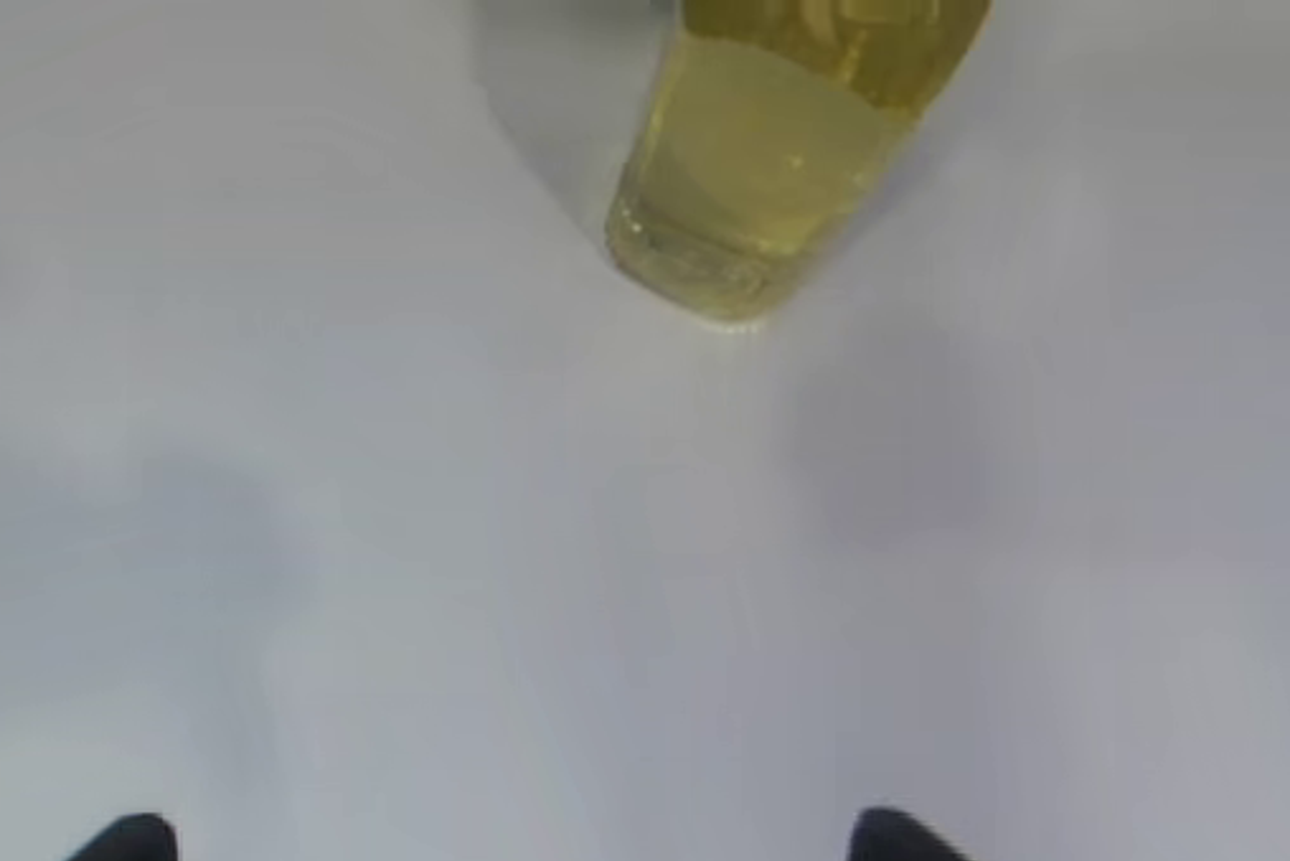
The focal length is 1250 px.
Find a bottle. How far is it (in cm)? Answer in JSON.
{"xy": [788, 100], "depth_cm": 27.5}
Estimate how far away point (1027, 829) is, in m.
0.364
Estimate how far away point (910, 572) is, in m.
0.377
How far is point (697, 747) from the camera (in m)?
0.363
